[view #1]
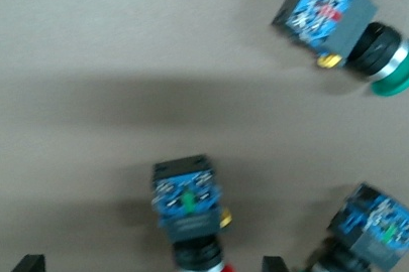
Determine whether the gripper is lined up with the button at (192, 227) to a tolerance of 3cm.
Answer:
Yes
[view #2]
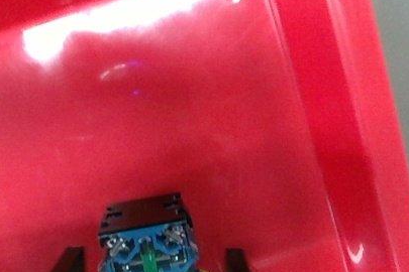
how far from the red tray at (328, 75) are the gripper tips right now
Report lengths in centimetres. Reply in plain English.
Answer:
The gap is 10cm.
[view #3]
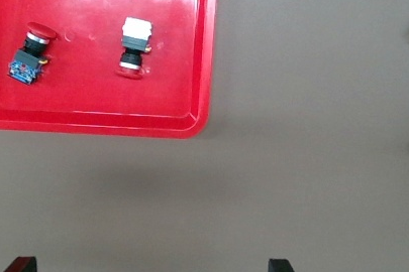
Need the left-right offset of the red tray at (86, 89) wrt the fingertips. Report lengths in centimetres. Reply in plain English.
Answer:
That's 12cm left.
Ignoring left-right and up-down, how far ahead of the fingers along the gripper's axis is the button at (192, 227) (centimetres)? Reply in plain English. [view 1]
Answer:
About 5cm along the axis.
